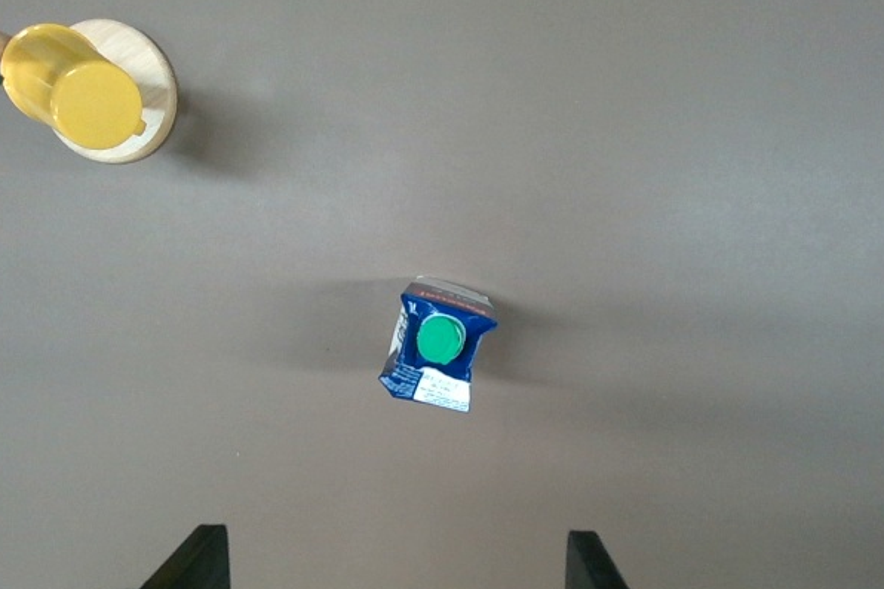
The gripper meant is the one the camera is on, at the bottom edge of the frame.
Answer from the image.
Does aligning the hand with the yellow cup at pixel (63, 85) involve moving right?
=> nope
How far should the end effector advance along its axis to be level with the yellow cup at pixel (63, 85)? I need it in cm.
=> 26.3 cm
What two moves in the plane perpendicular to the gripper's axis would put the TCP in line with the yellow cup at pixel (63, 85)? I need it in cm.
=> left by 25.6 cm, up by 22.5 cm
